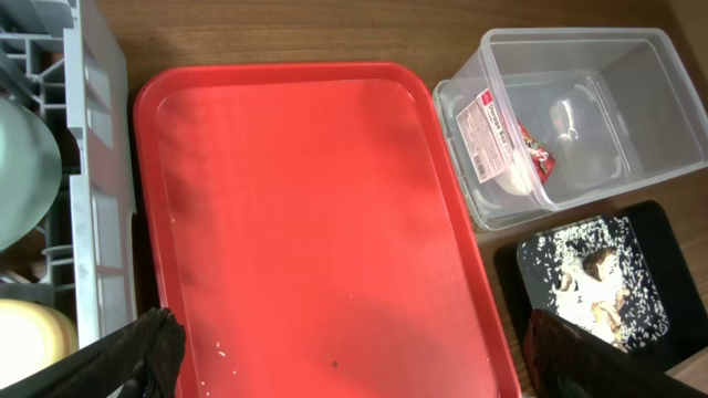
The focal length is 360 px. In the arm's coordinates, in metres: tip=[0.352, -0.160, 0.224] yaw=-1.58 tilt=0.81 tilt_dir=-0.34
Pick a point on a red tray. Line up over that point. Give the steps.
Red tray: at (315, 247)
Where the gripper would land: (264, 313)
Offset right in the image ≈ 0.042 m
Offset up in the image ≈ 0.059 m
Image right, in the arm's axes = (cos(yaw), sin(yaw)) = (cos(-1.58), sin(-1.58)) = (-0.009, -1.000)
Image up, in the arm's axes = (-sin(yaw), cos(yaw)) = (1.000, -0.009)
Move = offset right × image right + offset up × image up = 0.042 × (-0.009, -1.000) + 0.059 × (1.000, -0.009) = (0.059, -0.043) m
New position = tip + move = (0.352, -0.160) + (0.059, -0.043) = (0.411, -0.203) m
Length of the move = √(0.059² + (-0.043)²) = 0.073 m
Lined up before the move (within 0.02 m)? 0.073 ≥ 0.02, so no
